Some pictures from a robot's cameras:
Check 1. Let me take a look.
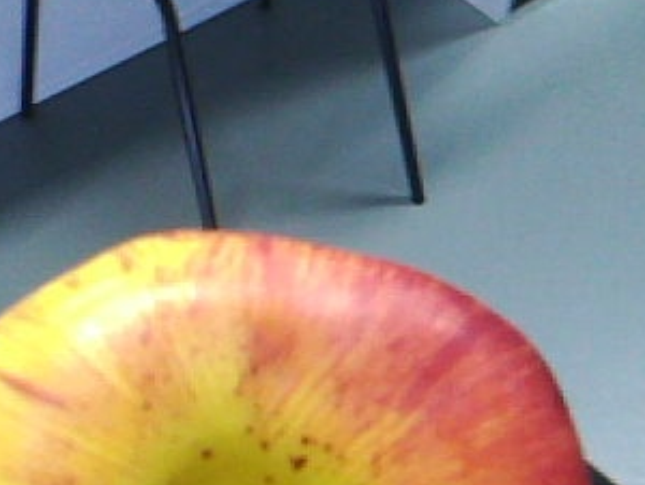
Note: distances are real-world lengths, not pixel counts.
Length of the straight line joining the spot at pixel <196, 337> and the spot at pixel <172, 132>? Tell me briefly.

approx 1.58 metres

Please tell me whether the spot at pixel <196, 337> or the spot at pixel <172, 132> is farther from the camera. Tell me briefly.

The spot at pixel <172, 132> is the more distant one.

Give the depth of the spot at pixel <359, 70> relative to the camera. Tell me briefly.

The camera is 1.77 metres from the spot at pixel <359, 70>.

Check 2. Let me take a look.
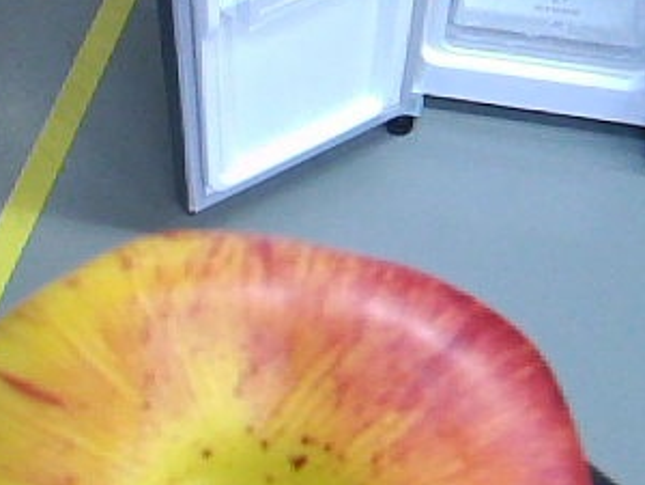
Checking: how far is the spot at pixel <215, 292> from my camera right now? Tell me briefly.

The spot at pixel <215, 292> sits about 0.10 metres away.

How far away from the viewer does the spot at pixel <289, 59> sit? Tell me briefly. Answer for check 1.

Looks like 1.78 metres.

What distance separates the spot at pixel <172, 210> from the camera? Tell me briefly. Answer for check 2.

Roughly 1.53 metres from the viewpoint.

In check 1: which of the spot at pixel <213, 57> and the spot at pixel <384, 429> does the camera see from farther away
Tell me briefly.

It's the spot at pixel <213, 57>.

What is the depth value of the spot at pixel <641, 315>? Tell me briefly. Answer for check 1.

The spot at pixel <641, 315> sits about 1.48 metres away.

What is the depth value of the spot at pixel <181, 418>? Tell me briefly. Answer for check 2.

Approximately 0.09 metres.

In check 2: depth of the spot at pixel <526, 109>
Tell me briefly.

1.66 metres.

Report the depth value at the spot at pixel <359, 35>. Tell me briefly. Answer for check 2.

Estimated at 1.42 metres.

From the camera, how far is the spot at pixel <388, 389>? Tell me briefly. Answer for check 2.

Depth: 0.10 metres.

